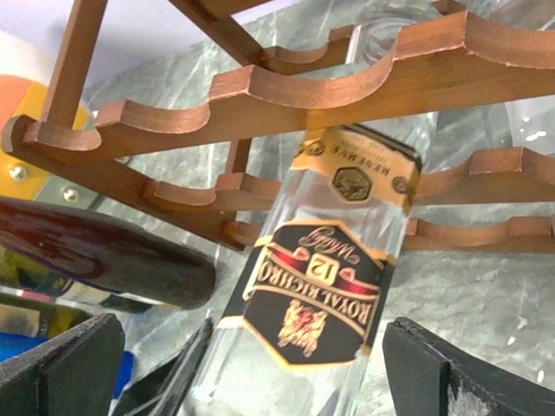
1. sideways move needed to align with the likeliest wine bottle at (84, 244)? I need it in cm.
left by 16.3
2. Euclidean distance, fingertips → the scalloped rail at (461, 62)? I need it in cm. Digits only.
11.8
3. How far must the jaws travel forward to reach the level of the likeliest wine bottle at (84, 244)? I need it in cm. Digits only.
21.4
